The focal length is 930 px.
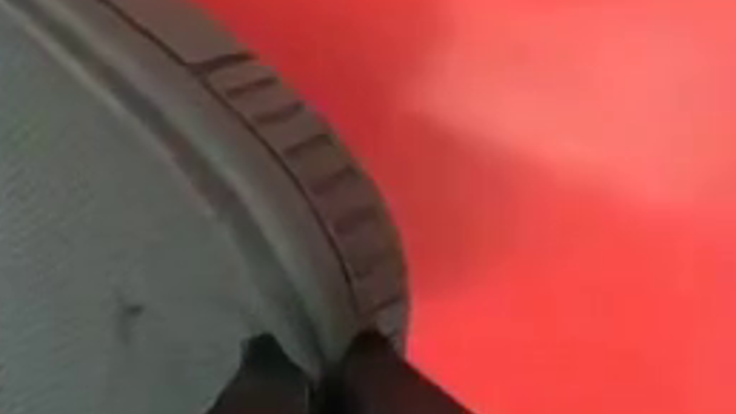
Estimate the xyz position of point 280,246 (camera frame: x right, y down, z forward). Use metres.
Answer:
(-0.010, 0.004, 0.101)

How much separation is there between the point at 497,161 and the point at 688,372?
0.210 ft

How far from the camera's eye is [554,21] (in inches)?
6.91

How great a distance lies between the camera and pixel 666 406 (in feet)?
0.699

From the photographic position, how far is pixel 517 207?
195mm

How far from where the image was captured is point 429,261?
8.05 inches

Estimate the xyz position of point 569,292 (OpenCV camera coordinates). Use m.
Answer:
(0.042, 0.018, 0.203)

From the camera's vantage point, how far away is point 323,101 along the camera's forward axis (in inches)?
7.48

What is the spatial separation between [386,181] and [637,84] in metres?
0.052

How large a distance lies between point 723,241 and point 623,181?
0.023 meters

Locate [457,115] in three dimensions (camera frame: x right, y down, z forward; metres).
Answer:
(0.017, -0.018, 0.187)

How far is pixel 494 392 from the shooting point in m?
0.219

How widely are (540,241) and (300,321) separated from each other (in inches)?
4.22

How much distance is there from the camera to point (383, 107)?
189 millimetres

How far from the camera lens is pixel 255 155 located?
105 millimetres

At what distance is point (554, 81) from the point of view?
181 millimetres
